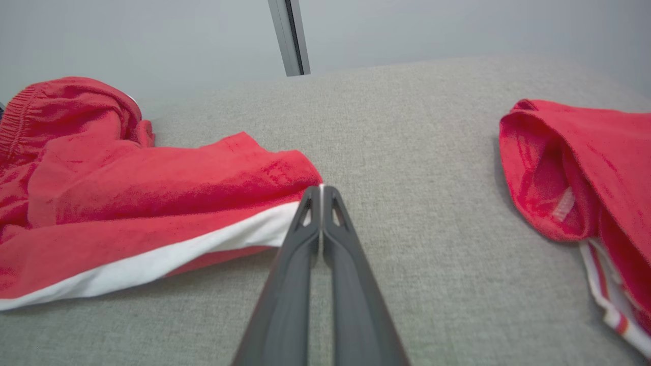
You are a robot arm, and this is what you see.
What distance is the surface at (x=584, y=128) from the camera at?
5.6 in
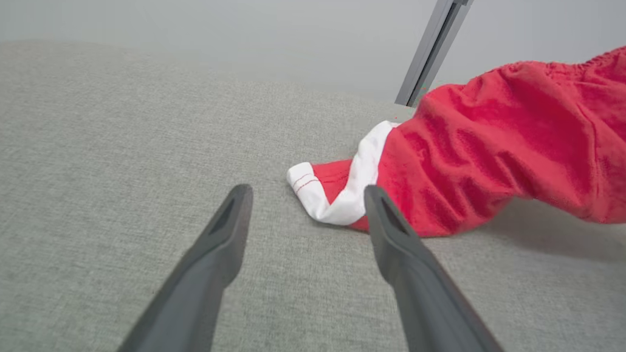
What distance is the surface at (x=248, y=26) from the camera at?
23.9 in
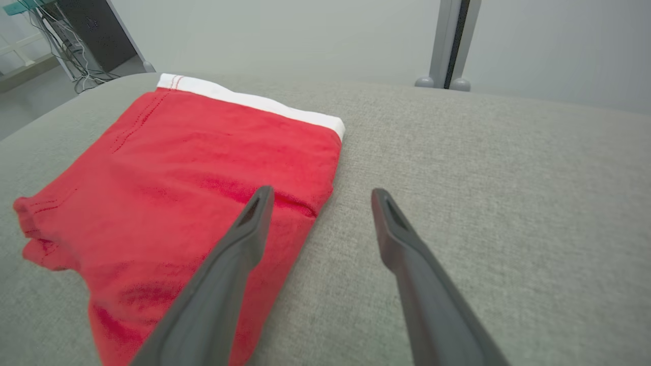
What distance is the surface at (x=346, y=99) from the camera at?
10.7 in
